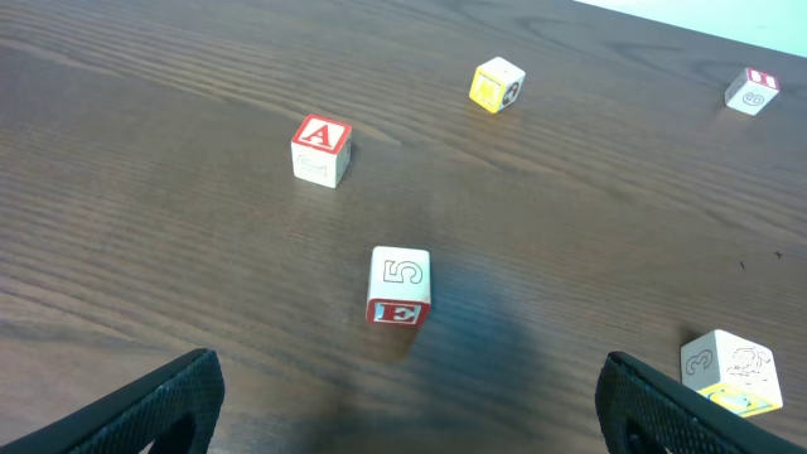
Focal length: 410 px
**Would a person carrying the block at 399,291 over to the drawing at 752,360 have to move it toward the right or the left side of the photo?**
Right

**From the gripper, is the cube at 726,363 toward the left or right edge of the image?**
Right

**Does a forward translation of 4 centimetres carry the gripper's fingertips past the point level with the drawing? (yes/no)**
No

**In the picture, does the path from the block at 399,291 to the cube at 726,363 go down or up?**
Down

